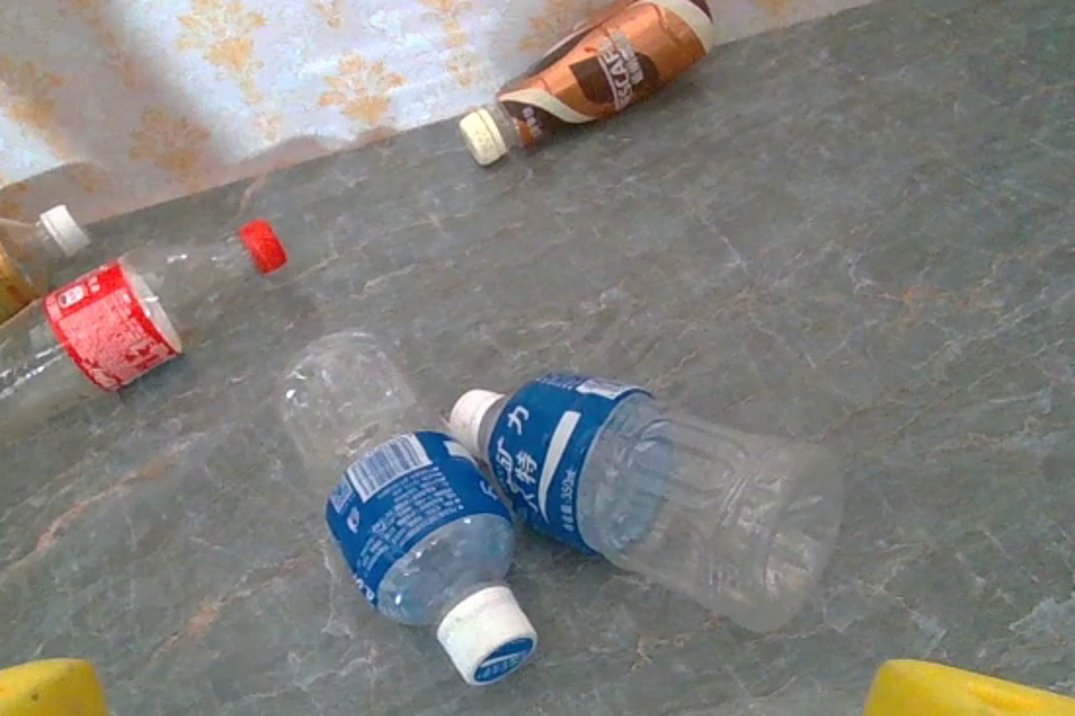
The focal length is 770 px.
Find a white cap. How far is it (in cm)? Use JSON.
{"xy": [488, 638], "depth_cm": 25.9}
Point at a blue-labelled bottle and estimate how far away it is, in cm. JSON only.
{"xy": [715, 512], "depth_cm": 23.8}
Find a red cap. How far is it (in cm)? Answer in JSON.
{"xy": [260, 238], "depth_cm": 43.2}
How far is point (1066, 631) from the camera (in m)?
0.261
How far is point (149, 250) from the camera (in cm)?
42.3
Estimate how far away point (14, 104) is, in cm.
50.3
